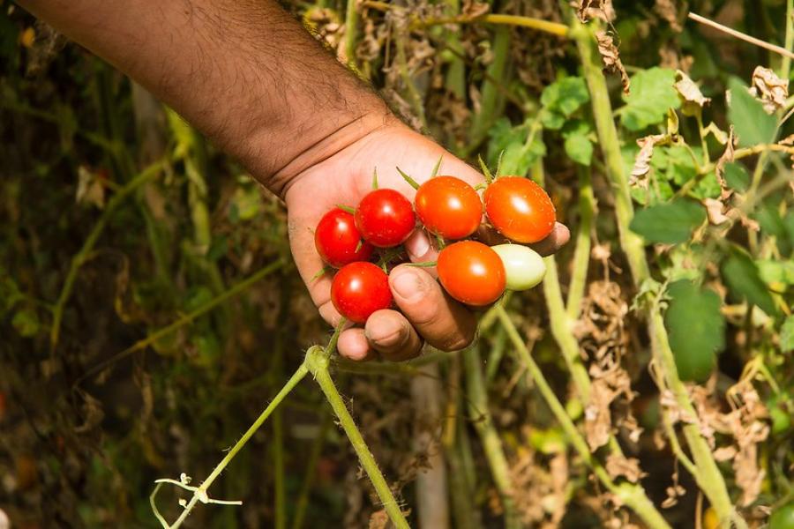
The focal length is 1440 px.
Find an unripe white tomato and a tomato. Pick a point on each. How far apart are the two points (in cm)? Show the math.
Unripe white tomato: pixel (520, 265), depth ≈ 57.8 cm
Tomato: pixel (520, 209), depth ≈ 57.2 cm
Gap in the image plane ≈ 2.2 cm
Depth gap = 57.8 - 57.2 = 0.6 cm
Straight-line distance = √(gap in the image plane² + depth gap²) = √(2.2² + 0.6²) = 2.3 cm
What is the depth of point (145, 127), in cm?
86.3
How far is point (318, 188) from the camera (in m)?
0.65
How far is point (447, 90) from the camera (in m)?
0.76
